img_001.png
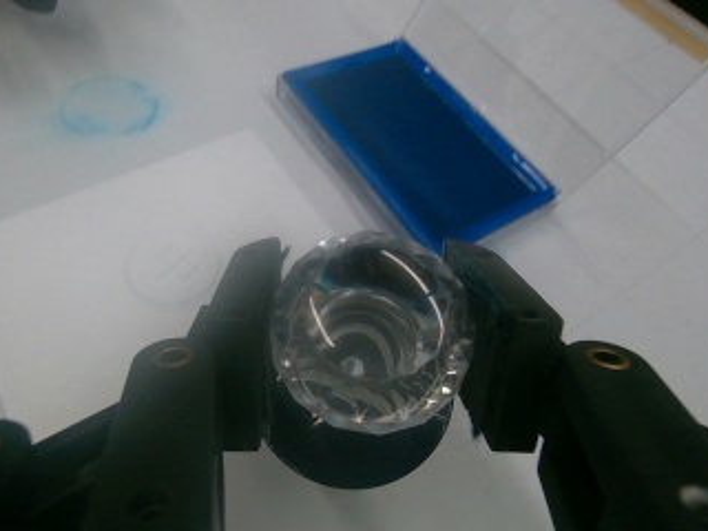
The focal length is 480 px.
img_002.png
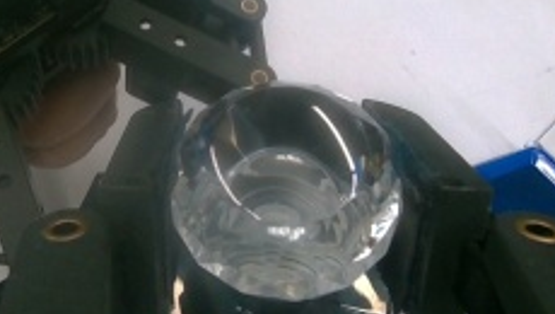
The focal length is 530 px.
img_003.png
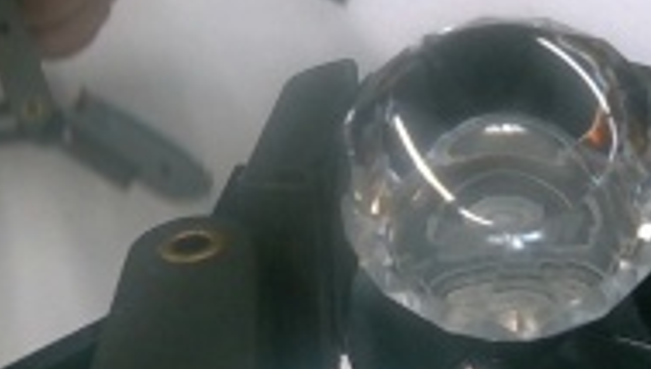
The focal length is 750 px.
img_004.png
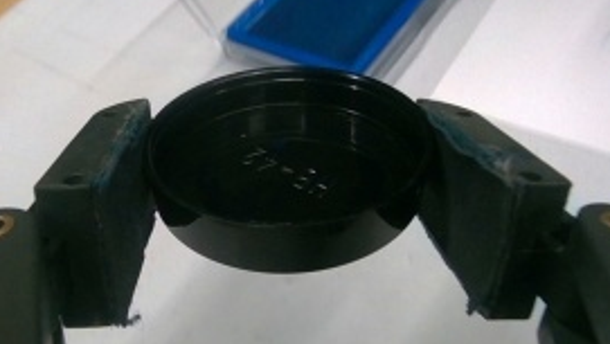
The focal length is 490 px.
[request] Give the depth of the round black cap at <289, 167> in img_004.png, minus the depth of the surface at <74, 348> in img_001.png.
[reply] -3.2 in
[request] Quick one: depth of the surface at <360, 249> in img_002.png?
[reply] 2.9 in
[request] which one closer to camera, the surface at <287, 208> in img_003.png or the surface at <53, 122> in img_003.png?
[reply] the surface at <287, 208> in img_003.png
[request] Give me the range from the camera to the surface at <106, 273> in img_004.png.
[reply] 2.6 in
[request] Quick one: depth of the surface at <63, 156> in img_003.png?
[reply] 12.6 in
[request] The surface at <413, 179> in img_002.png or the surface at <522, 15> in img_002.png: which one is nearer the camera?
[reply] the surface at <413, 179> in img_002.png
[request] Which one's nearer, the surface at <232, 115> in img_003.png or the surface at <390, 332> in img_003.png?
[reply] the surface at <390, 332> in img_003.png
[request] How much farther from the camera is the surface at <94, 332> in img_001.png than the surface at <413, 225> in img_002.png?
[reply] 4.0 in
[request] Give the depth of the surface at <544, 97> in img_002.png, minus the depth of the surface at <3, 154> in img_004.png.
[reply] 2.2 in
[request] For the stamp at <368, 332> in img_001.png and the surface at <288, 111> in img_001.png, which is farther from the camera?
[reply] the surface at <288, 111> in img_001.png
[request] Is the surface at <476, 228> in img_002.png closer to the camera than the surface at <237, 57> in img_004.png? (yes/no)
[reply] yes
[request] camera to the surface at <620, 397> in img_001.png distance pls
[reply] 2.5 in
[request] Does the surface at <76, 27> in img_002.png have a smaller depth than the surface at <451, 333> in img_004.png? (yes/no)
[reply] yes
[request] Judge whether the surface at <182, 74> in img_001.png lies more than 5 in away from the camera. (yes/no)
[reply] yes
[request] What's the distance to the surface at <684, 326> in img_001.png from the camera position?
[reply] 9.4 in
